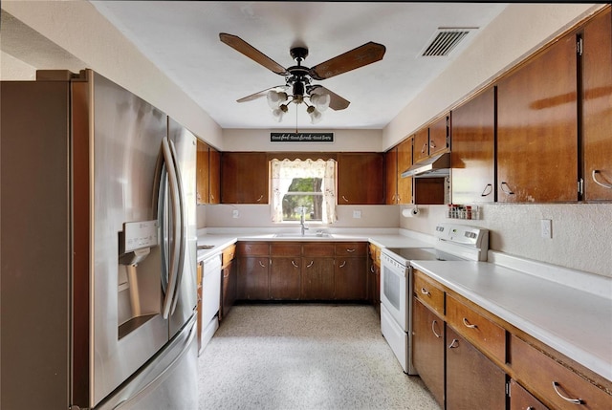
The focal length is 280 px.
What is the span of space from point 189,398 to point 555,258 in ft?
6.61

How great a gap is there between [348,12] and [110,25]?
1.27 m

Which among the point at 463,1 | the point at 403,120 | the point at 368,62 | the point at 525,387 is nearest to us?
the point at 463,1

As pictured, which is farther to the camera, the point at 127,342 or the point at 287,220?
the point at 287,220

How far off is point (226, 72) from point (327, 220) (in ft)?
7.98

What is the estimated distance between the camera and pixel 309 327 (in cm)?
287

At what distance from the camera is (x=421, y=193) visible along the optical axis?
2.83m

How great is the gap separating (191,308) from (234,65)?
166 centimetres

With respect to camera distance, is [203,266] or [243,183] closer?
[203,266]

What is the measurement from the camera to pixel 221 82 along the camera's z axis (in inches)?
92.7

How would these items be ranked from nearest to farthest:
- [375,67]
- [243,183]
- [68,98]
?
[68,98]
[375,67]
[243,183]

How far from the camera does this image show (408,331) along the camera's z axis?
6.85 feet

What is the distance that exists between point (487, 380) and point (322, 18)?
1557 millimetres

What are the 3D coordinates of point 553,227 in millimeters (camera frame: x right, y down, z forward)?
(1376, 128, 1555)

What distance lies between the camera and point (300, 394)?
6.17 feet

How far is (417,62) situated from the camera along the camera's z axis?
6.61 feet

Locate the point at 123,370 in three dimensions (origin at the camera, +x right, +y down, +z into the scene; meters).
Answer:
(-0.61, 0.55, 0.93)

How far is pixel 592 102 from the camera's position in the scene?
1029 mm

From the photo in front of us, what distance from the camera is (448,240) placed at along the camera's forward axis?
2473 millimetres

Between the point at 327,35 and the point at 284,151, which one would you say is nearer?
the point at 327,35

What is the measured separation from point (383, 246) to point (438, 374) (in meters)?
1.30

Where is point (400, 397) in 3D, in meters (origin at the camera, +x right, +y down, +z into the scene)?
(0.63, 1.28, 1.86)

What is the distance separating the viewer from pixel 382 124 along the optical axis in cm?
366
